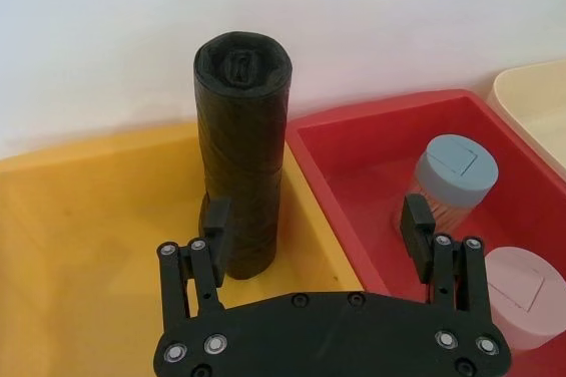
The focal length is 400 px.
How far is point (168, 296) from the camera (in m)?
0.135
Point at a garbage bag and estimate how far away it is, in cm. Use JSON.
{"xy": [241, 151], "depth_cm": 18.5}
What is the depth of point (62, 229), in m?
0.274
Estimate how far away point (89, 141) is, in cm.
25.1
